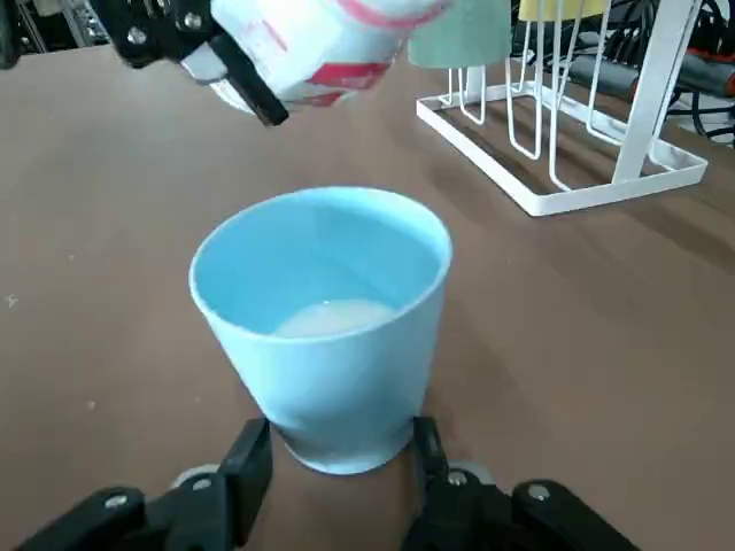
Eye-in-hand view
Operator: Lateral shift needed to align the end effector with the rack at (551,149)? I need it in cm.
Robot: right: 13.2 centimetres
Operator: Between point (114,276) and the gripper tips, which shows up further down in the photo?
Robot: the gripper tips
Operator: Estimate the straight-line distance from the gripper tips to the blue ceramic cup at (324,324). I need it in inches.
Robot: 1.6 inches
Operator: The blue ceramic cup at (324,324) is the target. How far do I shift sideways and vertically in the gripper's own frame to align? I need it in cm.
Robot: left: 0.8 centimetres; up: 3.5 centimetres
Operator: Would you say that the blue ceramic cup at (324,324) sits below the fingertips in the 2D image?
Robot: no
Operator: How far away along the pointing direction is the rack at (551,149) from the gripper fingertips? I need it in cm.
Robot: 16.1 centimetres
